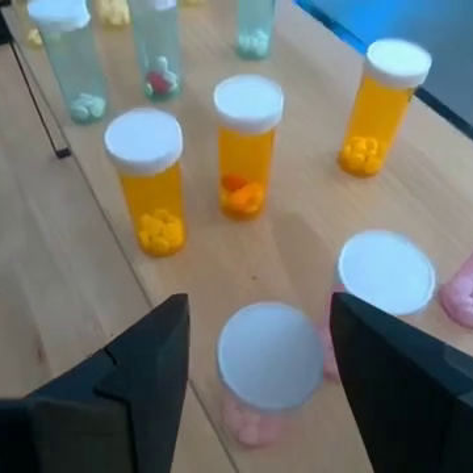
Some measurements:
Operator: Measure the width of the white cap near (143, 135) from the image. In centimetres, please. Answer in JSON.
Robot: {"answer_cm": 2.6}
Operator: What's the camera's distance to the white cap near (143, 135), in centimetres? Answer in JSON.
Robot: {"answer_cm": 14.5}
